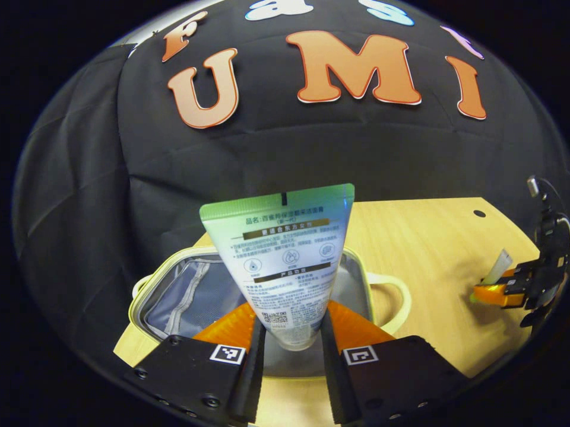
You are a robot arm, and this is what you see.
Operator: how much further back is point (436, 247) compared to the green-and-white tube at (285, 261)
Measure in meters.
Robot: 0.283 m
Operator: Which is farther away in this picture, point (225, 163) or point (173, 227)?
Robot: point (173, 227)
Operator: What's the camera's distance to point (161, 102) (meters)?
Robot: 0.504 m
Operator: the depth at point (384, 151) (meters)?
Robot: 0.512 m
